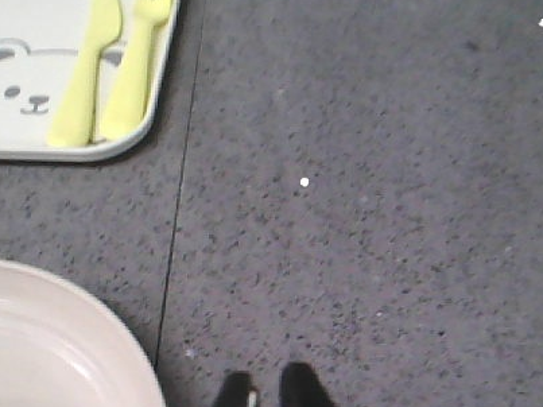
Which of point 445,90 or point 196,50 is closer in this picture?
point 445,90

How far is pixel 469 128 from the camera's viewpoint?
14.47 inches

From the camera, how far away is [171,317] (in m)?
0.29

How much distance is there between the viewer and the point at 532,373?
0.27 meters

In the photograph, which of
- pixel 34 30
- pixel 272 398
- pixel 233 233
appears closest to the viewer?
pixel 272 398

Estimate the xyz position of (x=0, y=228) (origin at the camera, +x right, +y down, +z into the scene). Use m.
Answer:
(-0.133, 0.012, 0.326)

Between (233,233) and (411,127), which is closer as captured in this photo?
(233,233)

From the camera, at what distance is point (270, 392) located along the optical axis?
0.27 metres

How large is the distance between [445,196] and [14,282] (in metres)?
0.21

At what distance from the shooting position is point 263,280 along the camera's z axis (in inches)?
11.91

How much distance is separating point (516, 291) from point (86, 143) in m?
0.23

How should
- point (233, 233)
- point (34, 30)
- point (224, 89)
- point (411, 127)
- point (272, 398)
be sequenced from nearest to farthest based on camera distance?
point (272, 398)
point (233, 233)
point (411, 127)
point (224, 89)
point (34, 30)

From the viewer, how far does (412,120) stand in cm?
37.3

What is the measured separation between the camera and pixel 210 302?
11.63 inches

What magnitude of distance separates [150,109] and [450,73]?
178mm

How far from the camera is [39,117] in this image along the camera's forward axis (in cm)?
37.3

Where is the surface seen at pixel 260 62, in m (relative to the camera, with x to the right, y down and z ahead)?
(-0.007, -0.086, 0.410)

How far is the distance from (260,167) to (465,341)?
136 millimetres

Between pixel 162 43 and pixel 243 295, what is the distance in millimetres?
181

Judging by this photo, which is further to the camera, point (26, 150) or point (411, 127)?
point (411, 127)

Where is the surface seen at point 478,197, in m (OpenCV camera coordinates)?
(0.104, -0.003, 0.335)

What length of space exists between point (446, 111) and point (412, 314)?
0.14 meters

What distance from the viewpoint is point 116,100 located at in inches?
14.70
